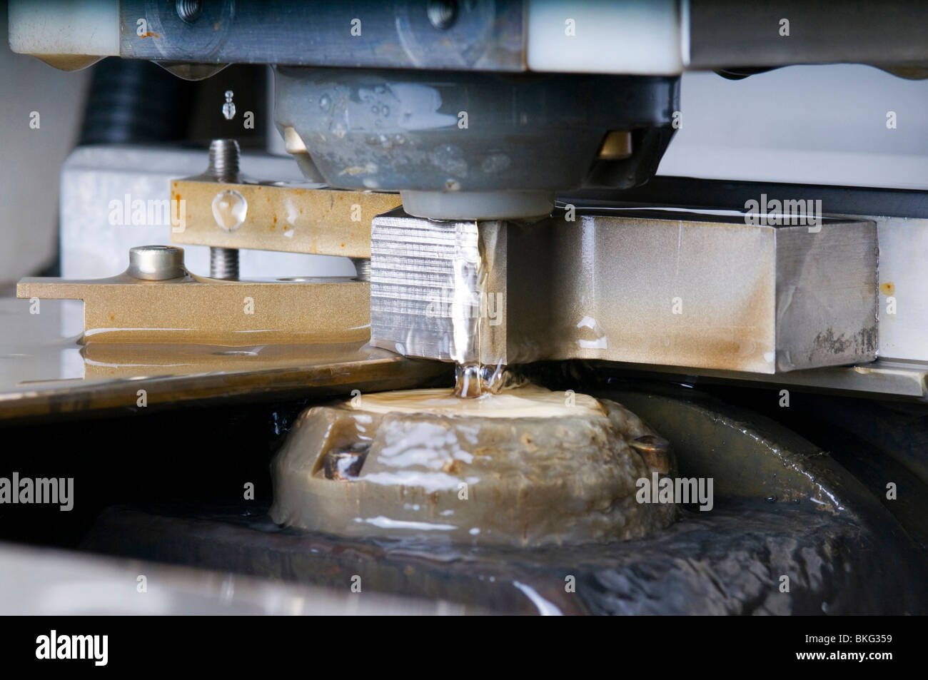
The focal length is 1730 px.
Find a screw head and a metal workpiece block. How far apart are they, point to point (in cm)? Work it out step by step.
Screw head: pixel (156, 262), depth ≈ 41.0 cm
Metal workpiece block: pixel (631, 291), depth ≈ 37.7 cm
Difference across the image ≈ 11.0 cm
Depth difference = 41.0 − 37.7 = 3.3 cm
Distance = √(difference across the image² + depth difference²) = √(11.0² + 3.3²) = 11.5 cm
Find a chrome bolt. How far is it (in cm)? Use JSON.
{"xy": [223, 175], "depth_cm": 47.0}
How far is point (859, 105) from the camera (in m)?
0.484
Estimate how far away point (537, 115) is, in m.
0.345
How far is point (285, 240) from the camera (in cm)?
44.5
